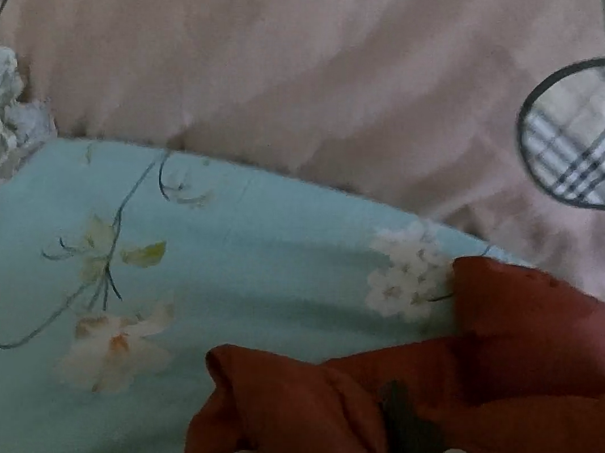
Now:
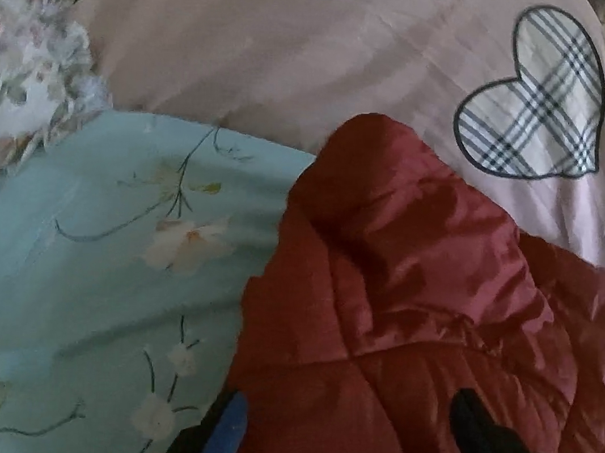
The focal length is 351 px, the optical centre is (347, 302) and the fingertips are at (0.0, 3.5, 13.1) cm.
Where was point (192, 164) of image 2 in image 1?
[128, 217]
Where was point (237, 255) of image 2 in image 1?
[178, 364]
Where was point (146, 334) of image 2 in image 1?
out of view
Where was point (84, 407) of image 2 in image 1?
out of view
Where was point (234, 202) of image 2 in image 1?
[178, 276]
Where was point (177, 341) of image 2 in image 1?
out of view
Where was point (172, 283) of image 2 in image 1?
[102, 407]
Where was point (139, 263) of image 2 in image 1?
[59, 386]
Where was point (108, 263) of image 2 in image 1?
[27, 382]
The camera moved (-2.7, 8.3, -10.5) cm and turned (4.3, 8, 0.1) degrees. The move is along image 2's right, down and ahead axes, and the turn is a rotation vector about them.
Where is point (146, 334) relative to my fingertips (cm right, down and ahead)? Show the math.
In image 1: out of view, so can't triangulate
Depth by eye ≈ 20.3 cm
Right of the camera ≈ -13.3 cm
Down from the camera ≈ 2.1 cm
Offset = (right, down, depth) − fingertips = (-13.3, 2.1, 20.3) − (0.0, 3.5, 13.1) = (-13.3, -1.4, 7.2) cm
Would the fingertips close on that exact spot? no
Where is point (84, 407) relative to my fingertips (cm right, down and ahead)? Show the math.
In image 1: out of view, so can't triangulate
Depth by eye ≈ 15.6 cm
Right of the camera ≈ -15.5 cm
Down from the camera ≈ 6.2 cm
Offset = (right, down, depth) − fingertips = (-15.5, 6.2, 15.6) − (0.0, 3.5, 13.1) = (-15.5, 2.7, 2.5) cm
Would the fingertips close on that exact spot? no
